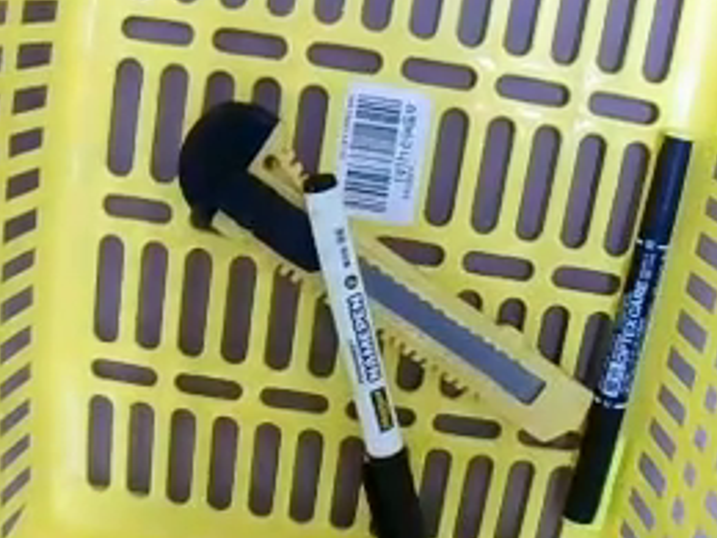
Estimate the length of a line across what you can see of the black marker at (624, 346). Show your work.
True size ≈ 12.9 cm
Opposite edges: (577, 522), (680, 138)
Size in pixels = √((680 - 577)² + (522 - 138)²) = 398 px
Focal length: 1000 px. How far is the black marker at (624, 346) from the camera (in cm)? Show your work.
Distance = focal length × true size / size in pixels = 1000 × 12.9 / 398 = 32.4 cm
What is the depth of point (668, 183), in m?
0.29
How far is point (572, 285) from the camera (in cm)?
30.3
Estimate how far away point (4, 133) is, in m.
0.24
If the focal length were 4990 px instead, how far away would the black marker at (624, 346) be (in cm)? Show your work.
Distance = focal length × true size / size in pixels = 4990 × 12.9 / 398 = 161.7 cm
